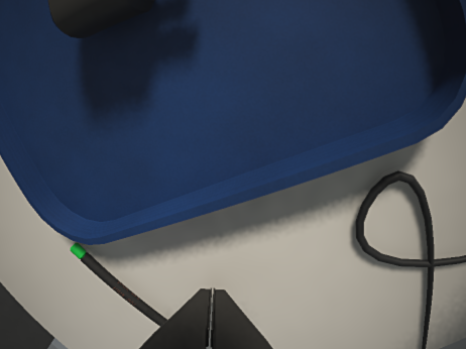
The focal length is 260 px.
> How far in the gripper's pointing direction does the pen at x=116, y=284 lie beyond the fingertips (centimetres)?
1.1 cm
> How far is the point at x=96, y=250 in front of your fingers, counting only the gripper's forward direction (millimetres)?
11 mm
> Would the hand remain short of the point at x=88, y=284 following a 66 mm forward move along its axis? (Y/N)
N
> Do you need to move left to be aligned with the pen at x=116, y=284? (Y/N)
Y
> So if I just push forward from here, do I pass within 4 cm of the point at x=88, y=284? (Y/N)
N
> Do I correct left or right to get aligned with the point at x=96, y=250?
left
